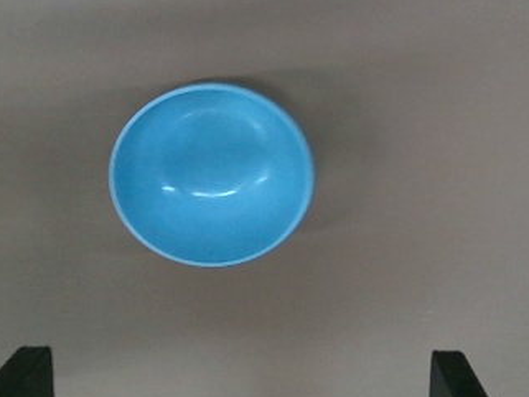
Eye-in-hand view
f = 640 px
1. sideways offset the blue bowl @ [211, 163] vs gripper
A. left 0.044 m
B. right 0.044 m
A
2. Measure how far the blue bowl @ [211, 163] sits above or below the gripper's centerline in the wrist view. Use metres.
up 0.005 m
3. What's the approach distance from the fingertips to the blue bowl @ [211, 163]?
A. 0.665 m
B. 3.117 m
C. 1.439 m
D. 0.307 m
D
